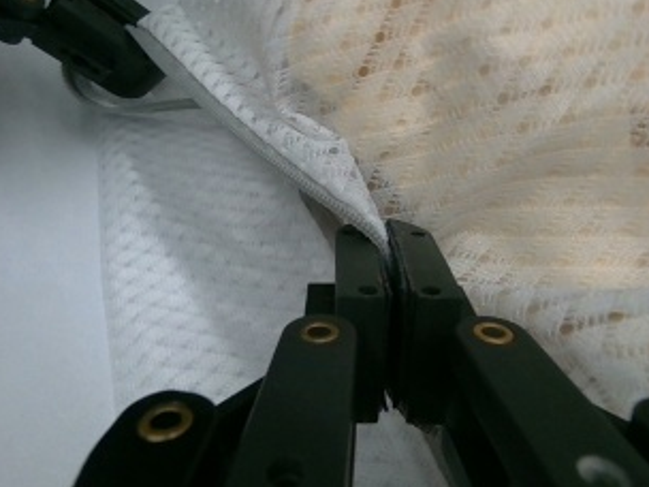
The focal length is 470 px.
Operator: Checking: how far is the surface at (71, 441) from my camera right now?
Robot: It's 0.128m away.
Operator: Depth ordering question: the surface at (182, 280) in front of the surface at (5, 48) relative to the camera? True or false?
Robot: true
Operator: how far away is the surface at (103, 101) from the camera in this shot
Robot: I'd estimate 0.187m.
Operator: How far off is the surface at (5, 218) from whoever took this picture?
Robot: 0.164m, roughly.
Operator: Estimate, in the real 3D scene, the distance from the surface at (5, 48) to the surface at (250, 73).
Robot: Close to 0.133m.
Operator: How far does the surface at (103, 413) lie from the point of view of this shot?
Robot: The surface at (103, 413) sits about 0.132m away.
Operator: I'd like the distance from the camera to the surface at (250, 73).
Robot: It's 0.155m away.
